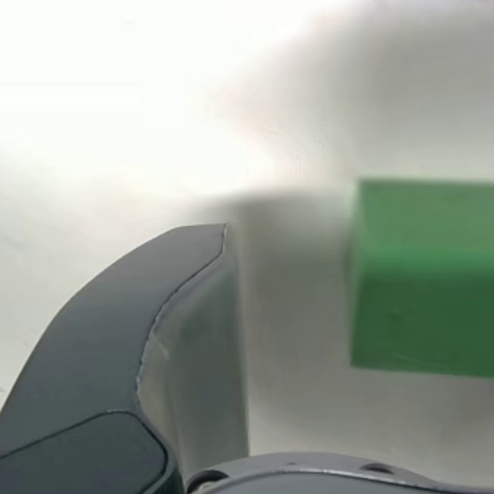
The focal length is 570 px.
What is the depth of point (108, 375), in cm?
8.1
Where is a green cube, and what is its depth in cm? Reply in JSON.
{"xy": [442, 274], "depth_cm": 13.5}
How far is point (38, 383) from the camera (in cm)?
8.1
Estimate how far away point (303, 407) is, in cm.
22.2
